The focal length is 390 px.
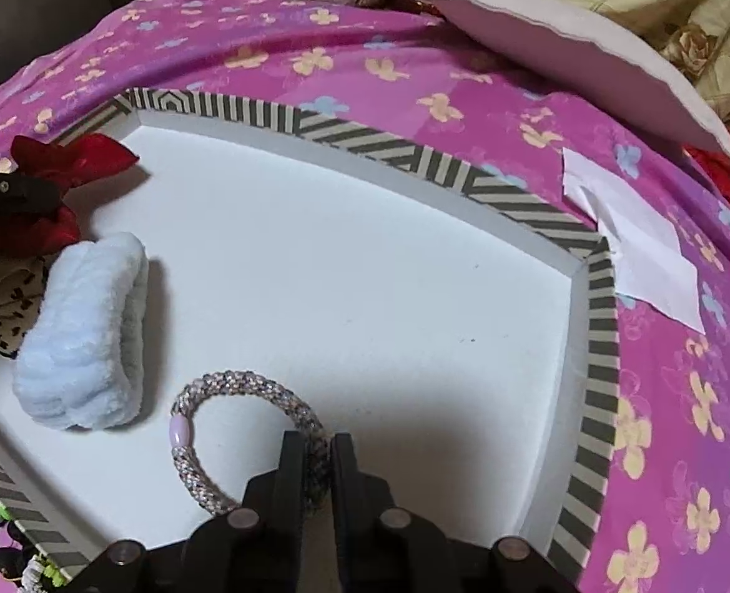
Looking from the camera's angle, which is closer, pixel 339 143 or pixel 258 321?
pixel 258 321

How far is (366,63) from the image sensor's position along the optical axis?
12.52 inches

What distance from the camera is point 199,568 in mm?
52

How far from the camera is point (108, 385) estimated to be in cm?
10.0

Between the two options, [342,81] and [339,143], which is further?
[342,81]

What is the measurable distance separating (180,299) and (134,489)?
8.6 centimetres

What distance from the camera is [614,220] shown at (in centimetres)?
22.0

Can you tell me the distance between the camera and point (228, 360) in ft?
0.48

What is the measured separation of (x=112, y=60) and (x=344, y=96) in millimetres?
349

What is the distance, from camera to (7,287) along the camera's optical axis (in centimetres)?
11.6

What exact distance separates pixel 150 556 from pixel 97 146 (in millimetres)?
215

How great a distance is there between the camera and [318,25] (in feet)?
1.35

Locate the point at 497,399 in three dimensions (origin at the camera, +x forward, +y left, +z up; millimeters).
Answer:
(151, -57, -42)

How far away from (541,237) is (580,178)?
0.11 metres

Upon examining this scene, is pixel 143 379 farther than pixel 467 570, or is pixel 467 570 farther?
pixel 143 379

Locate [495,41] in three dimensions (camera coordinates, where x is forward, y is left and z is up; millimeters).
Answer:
(340, -154, 286)

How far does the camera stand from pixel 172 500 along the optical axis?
0.11 meters

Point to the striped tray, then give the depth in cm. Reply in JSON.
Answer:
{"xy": [600, 318], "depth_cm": 15.2}

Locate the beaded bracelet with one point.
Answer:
[228, 399]
